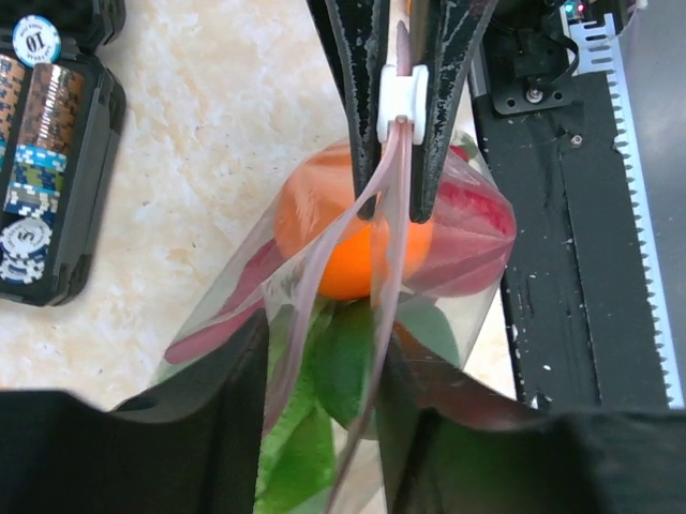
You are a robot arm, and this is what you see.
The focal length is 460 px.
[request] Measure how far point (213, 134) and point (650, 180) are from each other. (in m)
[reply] Around 0.384 m.
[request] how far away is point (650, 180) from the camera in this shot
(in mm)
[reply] It's roughly 406 mm from the lens.
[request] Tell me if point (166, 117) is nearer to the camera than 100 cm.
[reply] yes
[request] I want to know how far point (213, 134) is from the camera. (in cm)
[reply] 41.7 cm from the camera.
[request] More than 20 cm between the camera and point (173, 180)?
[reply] yes
